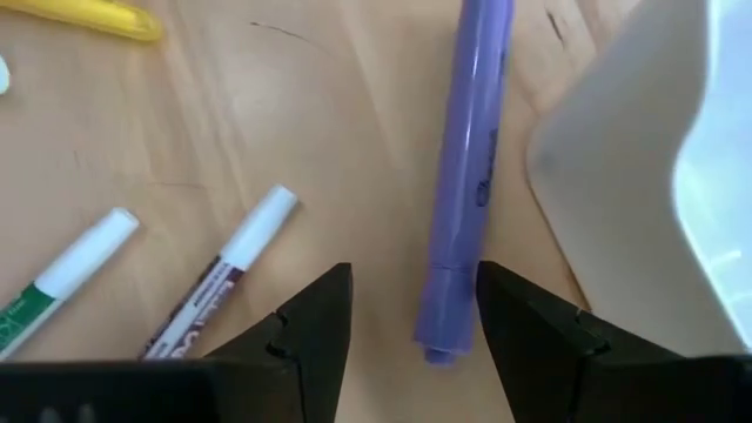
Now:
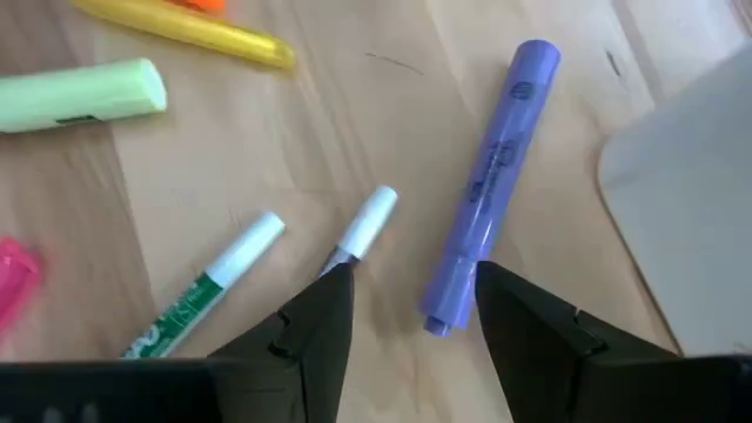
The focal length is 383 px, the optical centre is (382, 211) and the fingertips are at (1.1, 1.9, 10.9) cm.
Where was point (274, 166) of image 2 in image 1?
[131, 154]
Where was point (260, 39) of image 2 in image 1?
[118, 9]
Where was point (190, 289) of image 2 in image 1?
[13, 300]
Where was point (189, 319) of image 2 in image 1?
[12, 334]
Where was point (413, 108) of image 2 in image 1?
[303, 86]
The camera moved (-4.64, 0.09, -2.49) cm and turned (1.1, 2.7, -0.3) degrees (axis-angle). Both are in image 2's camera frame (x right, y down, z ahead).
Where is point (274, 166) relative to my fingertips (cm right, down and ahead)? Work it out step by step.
Match in image 1: (131, 154)
Lens distortion: small
Without the rotation = (131, 154) rotated by (-1.1, -2.7, 0.3) degrees = (105, 158)
Parallax in x = 105 - 274 = -169 px
Pixels from centre = 105 - 382 = -277 px
Depth = (focal length × move right - pixels from centre × move ahead) / parallax = (383 × (-4.64) - (-277) × (-2.49)) / (-169) = (-1777.12 - 689.73) / (-169) = -2466.85 / (-169) = 14.6 cm
Right of the camera = (x - centre x) × depth / focal length = (274 - 382) × 14.6 / 383 = -4.1 cm
Down from the camera = (y - centre y) × depth / focal length = (166 - 211) × 14.6 / 383 = -1.7 cm
Offset = (right, down, depth) - fingertips = (-4.1, -1.7, 14.6) - (1.1, 1.9, 10.9) = (-5.2, -3.6, 3.7) cm
Would closing now pinch that exact spot? no
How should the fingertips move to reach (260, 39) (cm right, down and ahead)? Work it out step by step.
Match in image 1: (118, 9)
Lens distortion: small
Without the rotation = (118, 9) rotated by (-1.1, -2.7, 0.3) degrees = (94, 10)
Parallax in x = 94 - 260 = -166 px
Pixels from centre = 94 - 382 = -288 px
Depth = (focal length × move right - pixels from centre × move ahead) / parallax = (383 × (-4.64) - (-288) × (-2.49)) / (-166) = (-1777.12 - 717.12) / (-166) = -2494.24 / (-166) = 15.0 cm
Right of the camera = (x - centre x) × depth / focal length = (260 - 382) × 15.0 / 383 = -4.8 cm
Down from the camera = (y - centre y) × depth / focal length = (39 - 211) × 15.0 / 383 = -6.7 cm
Offset = (right, down, depth) - fingertips = (-4.8, -6.7, 15.0) - (1.1, 1.9, 10.9) = (-5.9, -8.6, 4.1) cm
Would closing now pinch that exact spot? no
